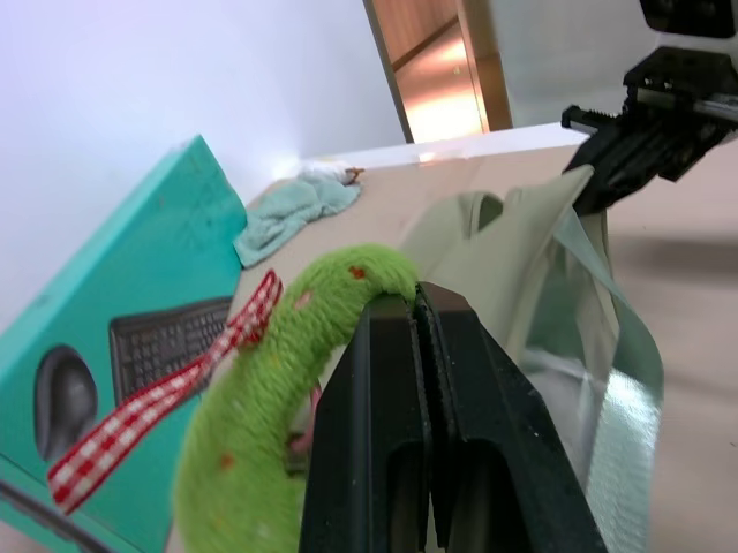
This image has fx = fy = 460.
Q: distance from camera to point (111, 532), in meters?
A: 0.271 m.
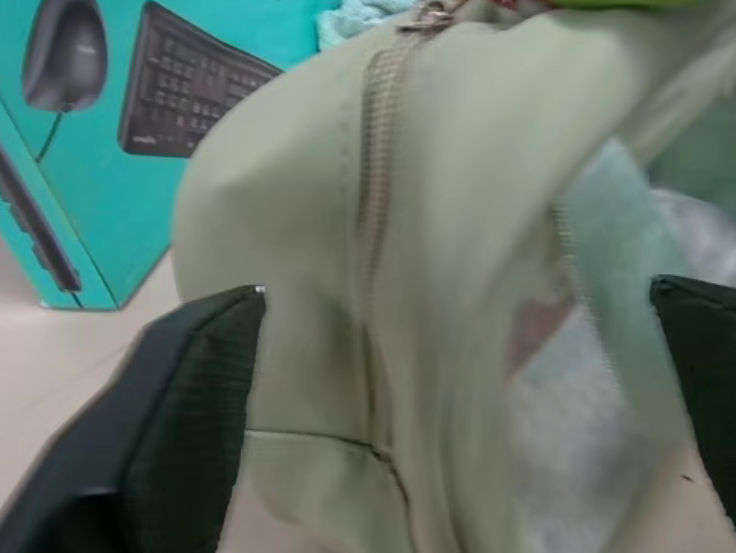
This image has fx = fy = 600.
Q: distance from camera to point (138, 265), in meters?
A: 0.323 m.
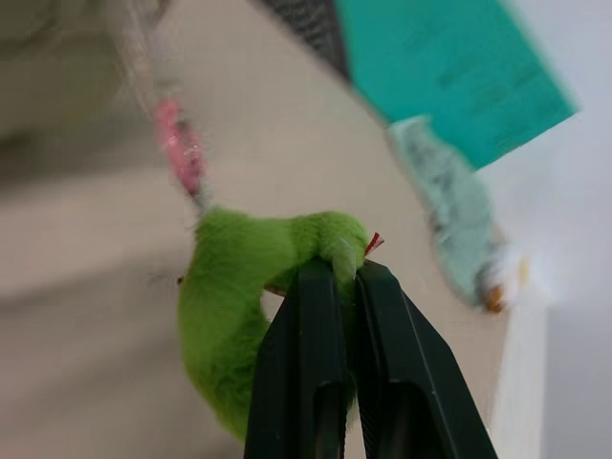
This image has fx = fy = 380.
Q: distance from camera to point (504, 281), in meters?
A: 0.400 m.
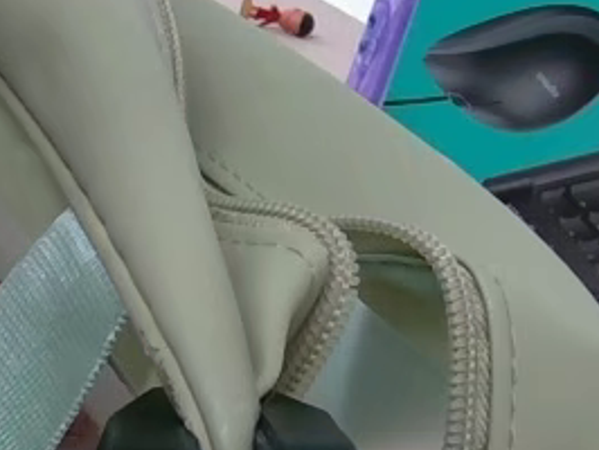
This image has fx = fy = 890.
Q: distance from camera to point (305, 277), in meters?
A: 0.097 m.
